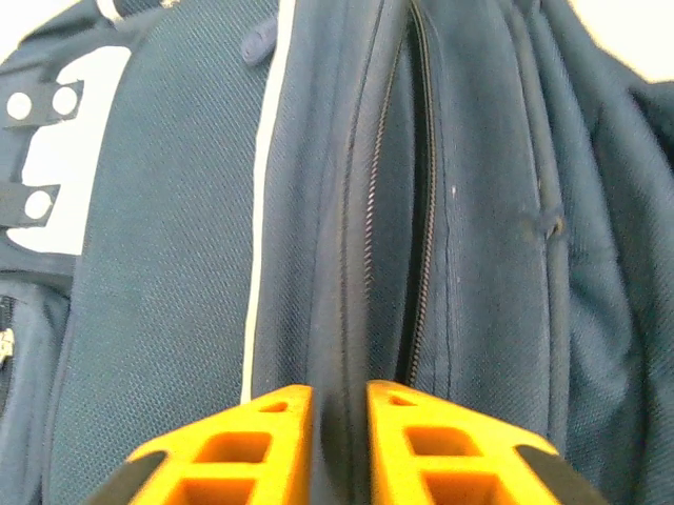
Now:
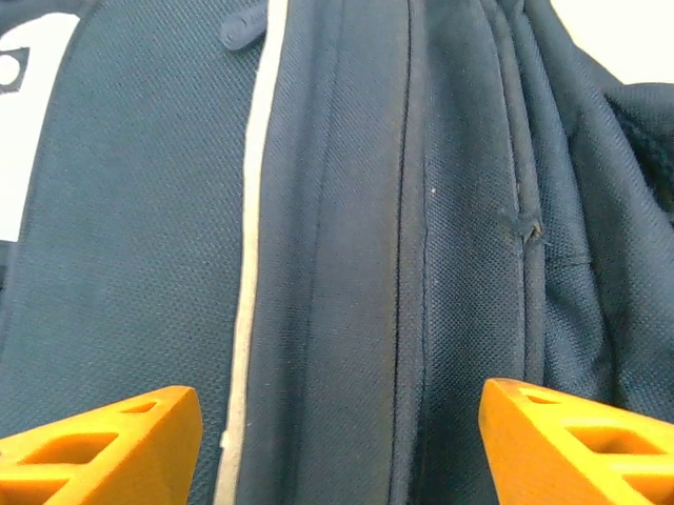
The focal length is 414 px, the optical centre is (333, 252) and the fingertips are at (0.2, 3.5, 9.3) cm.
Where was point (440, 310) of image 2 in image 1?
[464, 308]
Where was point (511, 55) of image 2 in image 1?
[529, 54]
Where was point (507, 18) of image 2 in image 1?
[524, 18]
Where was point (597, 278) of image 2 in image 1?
[624, 273]
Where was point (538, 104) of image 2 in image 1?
[559, 102]
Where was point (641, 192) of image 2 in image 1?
[666, 186]
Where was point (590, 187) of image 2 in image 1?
[614, 182]
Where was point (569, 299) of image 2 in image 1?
[596, 294]
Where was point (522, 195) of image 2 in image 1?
[543, 191]
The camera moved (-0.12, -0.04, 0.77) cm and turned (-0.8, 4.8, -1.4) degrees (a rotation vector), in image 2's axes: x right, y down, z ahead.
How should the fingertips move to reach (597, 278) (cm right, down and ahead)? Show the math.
Same point in image 1: (624, 273)
Lens distortion: small
Without the rotation = (624, 273) rotated by (0.8, -4.8, 1.4) degrees = (574, 273)
Shift in x = 574 − 597 = -23 px
Pixels from centre = 574 − 333 = 241 px
Depth = (focal length × move right − pixels from centre × move ahead) / shift = (414 × (-0.12) − 241 × 0.77) / (-23) = (-49.68 − 185.57) / (-23) = -235.25 / (-23) = 10.2 cm
Right of the camera = (x − centre x) × depth / focal length = (597 − 333) × 10.2 / 414 = 6.5 cm
Down from the camera = (y − centre y) × depth / focal length = (278 − 252) × 10.2 / 414 = 0.6 cm
From the fingertips = (right, down, depth) − fingertips = (6.5, 0.6, 10.2) − (0.2, 3.5, 9.3) = (6.3, -2.9, 0.9) cm
Between the fingers? no
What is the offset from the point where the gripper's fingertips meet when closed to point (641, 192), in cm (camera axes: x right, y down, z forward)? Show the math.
Same point in image 1: (666, 186)
Lens distortion: small
Without the rotation = (666, 186) rotated by (0.8, -4.8, 1.4) degrees = (614, 191)
Shift in x = 614 − 641 = -27 px
Pixels from centre = 614 − 333 = 281 px
Depth = (focal length × move right − pixels from centre × move ahead) / shift = (414 × (-0.12) − 281 × 0.77) / (-27) = (-49.68 − 216.37) / (-27) = -266.05 / (-27) = 9.9 cm
Right of the camera = (x − centre x) × depth / focal length = (641 − 333) × 9.9 / 414 = 7.4 cm
Down from the camera = (y − centre y) × depth / focal length = (192 − 252) × 9.9 / 414 = -1.4 cm
From the fingertips = (right, down, depth) − fingertips = (7.4, -1.4, 9.9) − (0.2, 3.5, 9.3) = (7.2, -4.9, 0.6) cm
Between the fingers? no
